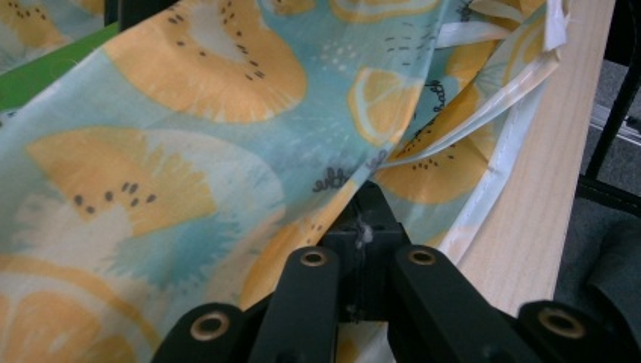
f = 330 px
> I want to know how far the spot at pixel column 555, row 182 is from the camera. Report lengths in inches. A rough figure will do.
5 inches
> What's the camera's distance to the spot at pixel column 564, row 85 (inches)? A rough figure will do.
6 inches
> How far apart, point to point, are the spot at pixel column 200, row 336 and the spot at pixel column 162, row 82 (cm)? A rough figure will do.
6 centimeters
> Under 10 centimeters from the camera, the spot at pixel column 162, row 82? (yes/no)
yes
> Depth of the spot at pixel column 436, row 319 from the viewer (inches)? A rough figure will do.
2 inches
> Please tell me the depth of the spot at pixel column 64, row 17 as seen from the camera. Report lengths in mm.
149 millimeters
